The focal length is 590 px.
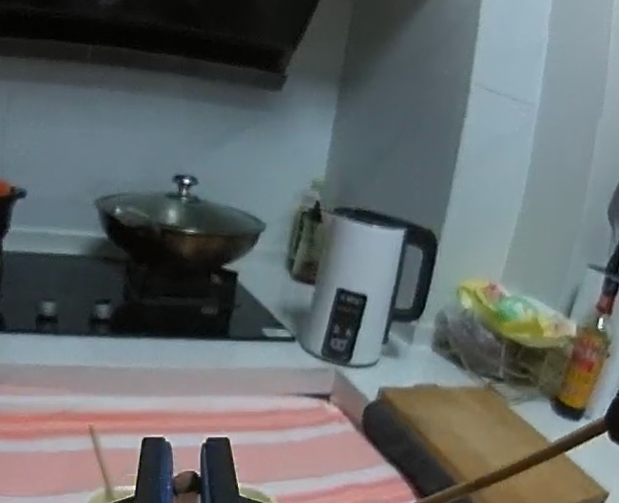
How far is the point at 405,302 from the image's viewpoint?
99.1 centimetres

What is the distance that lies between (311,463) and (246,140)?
0.86 meters

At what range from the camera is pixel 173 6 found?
1.08m

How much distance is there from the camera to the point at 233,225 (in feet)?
3.47

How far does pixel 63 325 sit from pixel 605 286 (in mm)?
904

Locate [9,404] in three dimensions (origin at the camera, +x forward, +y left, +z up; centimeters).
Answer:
(66.7, 38.1, -19.6)

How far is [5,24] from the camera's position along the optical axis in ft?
3.25

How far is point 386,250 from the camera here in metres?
0.93

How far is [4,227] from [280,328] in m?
0.53

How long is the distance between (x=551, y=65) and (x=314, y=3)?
0.50 meters

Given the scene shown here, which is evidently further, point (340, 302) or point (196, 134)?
point (196, 134)

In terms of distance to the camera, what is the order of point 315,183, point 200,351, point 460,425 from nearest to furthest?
point 460,425 → point 200,351 → point 315,183

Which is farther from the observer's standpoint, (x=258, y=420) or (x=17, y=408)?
(x=258, y=420)

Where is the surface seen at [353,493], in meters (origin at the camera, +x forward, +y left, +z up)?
(0.697, -0.064, -0.299)

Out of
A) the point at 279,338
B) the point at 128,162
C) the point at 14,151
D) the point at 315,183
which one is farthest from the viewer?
the point at 315,183

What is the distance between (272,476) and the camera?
70.0 cm

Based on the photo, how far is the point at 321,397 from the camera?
0.95 meters

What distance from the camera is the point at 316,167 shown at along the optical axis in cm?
149.1

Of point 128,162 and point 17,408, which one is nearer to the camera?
point 17,408

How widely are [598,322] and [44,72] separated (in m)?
1.20

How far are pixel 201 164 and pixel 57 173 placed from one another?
335 mm

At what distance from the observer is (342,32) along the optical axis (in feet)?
4.70

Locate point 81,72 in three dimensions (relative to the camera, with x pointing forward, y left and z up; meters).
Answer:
(1.179, 0.482, 0.403)
